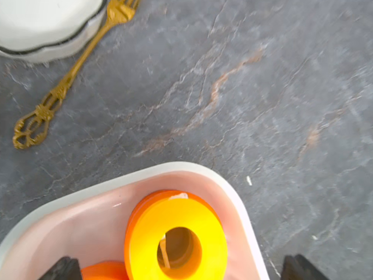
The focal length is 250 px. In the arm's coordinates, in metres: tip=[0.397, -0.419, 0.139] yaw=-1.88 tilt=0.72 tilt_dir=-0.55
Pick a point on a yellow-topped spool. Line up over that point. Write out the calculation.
Yellow-topped spool: at (146, 271)
Where the gripper would land: (160, 236)
Error right in the image ≈ -0.008 m
Error up in the image ≈ -0.017 m
Image right, in the arm's axes = (cos(yaw), sin(yaw)) = (cos(-1.88), sin(-1.88)) = (-0.304, -0.953)
Image up, in the arm's axes = (-sin(yaw), cos(yaw)) = (0.953, -0.304)
Move = error right * image right + error up * image up = -0.008 * (-0.304, -0.953) + (-0.017) * (0.953, -0.304) = (-0.014, 0.013) m
Target = tip + move = (0.397, -0.419) + (-0.014, 0.013) = (0.383, -0.406) m
Distance to move = sqrt((-0.014)^2 + 0.013^2) = 0.019 m
Already lined up (within 0.02 m)? 0.019 < 0.02, so yes
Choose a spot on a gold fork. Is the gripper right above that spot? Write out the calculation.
Gold fork: at (87, 50)
Where the gripper would land: (160, 236)
Error right in the image ≈ -0.062 m
Error up in the image ≈ 0.143 m
Image right, in the arm's axes = (cos(yaw), sin(yaw)) = (cos(-1.88), sin(-1.88)) = (-0.304, -0.953)
Image up, in the arm's axes = (-sin(yaw), cos(yaw)) = (0.953, -0.304)
Move = error right * image right + error up * image up = -0.062 * (-0.304, -0.953) + 0.143 * (0.953, -0.304) = (0.155, 0.016) m
Target = tip + move = (0.397, -0.419) + (0.155, 0.016) = (0.552, -0.403) m
Distance to move = sqrt(0.155^2 + 0.016^2) = 0.156 m
Lined up (within 0.02 m)? 0.156 >= 0.02, so no
